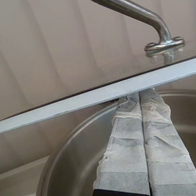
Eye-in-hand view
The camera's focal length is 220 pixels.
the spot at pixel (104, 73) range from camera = 17.1 inches
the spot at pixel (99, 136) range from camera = 15.3 inches
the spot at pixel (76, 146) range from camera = 14.3 inches
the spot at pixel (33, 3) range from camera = 14.2 inches
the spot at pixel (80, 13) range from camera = 14.9 inches
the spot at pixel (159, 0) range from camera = 15.4 inches
